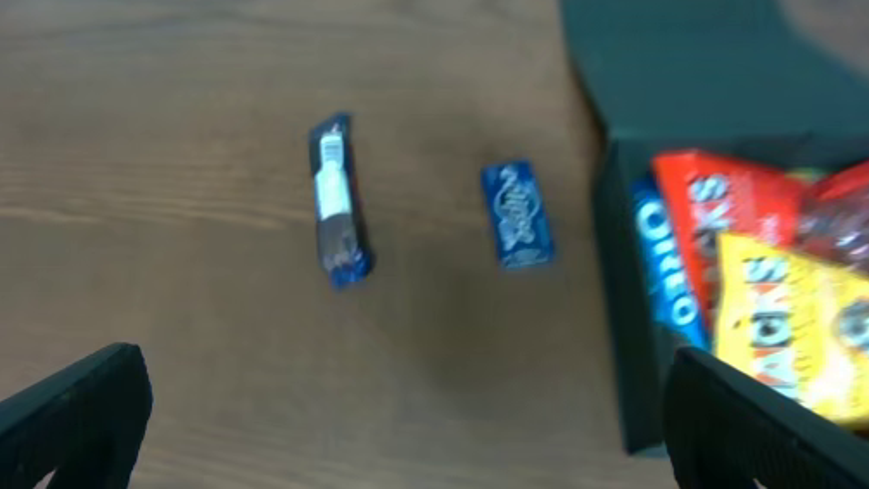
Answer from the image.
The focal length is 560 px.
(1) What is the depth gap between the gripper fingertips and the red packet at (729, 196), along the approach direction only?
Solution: approximately 23.7 cm
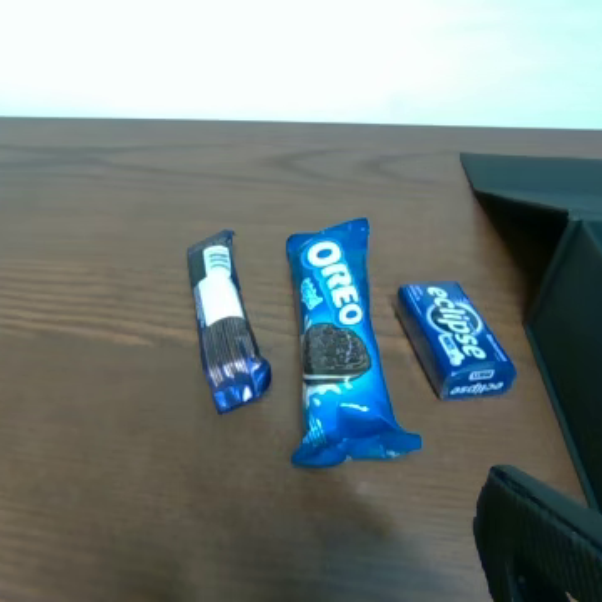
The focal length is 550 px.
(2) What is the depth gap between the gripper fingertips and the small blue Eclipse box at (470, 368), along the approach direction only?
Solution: approximately 17.0 cm
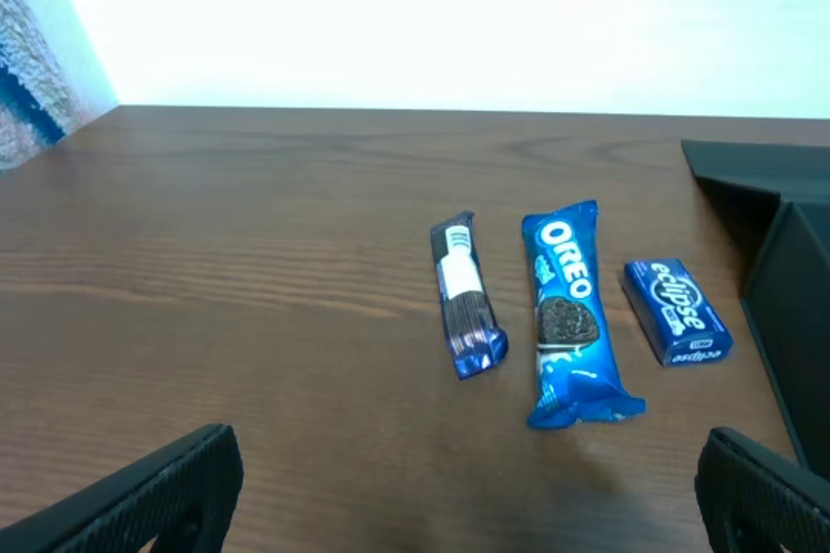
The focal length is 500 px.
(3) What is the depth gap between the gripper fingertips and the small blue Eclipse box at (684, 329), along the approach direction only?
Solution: approximately 17.5 cm
